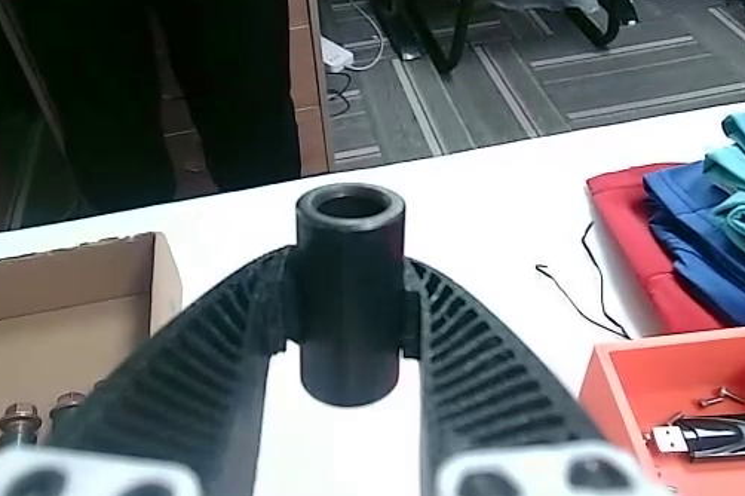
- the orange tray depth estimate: 30 cm
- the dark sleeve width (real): 2 cm
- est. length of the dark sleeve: 5 cm
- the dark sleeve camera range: 13 cm
